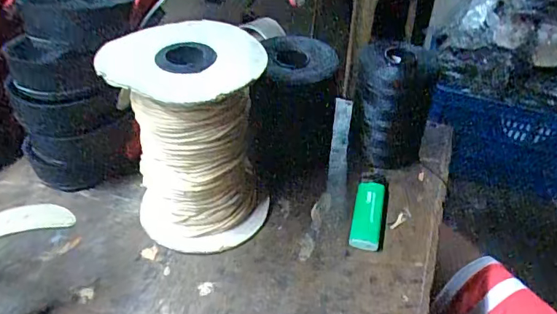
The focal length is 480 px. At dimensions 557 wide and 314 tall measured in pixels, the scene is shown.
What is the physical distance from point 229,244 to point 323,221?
0.080 m

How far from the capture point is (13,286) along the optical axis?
34.3 cm

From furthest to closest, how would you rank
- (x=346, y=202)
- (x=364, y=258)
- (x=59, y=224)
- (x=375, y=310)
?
(x=346, y=202), (x=364, y=258), (x=375, y=310), (x=59, y=224)

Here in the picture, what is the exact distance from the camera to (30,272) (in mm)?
352

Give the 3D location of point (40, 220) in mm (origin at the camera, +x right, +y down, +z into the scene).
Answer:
(-140, 38, 293)

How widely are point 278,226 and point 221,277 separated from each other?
64 millimetres

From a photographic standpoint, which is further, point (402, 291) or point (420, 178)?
point (420, 178)

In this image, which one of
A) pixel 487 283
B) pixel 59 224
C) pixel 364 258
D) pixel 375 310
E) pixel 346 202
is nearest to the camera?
pixel 59 224

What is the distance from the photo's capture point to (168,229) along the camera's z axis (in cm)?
36.8

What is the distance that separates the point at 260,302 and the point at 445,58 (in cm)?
103.4

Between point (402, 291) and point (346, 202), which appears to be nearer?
point (402, 291)

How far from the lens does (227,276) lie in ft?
1.149

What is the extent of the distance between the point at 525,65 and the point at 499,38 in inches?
3.97

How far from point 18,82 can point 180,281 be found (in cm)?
18.3

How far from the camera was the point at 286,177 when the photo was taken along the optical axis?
0.407 m

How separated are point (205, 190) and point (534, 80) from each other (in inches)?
43.16

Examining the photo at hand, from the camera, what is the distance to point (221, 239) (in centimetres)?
37.1

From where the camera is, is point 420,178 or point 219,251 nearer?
point 219,251

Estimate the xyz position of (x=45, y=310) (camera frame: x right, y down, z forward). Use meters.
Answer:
(-0.157, 0.104, 0.330)

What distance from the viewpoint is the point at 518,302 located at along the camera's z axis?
46.9 cm

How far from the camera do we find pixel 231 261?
1.178ft

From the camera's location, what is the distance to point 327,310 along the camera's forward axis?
0.329 m

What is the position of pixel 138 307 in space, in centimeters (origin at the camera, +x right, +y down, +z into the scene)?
(-9.7, 10.4, 33.3)
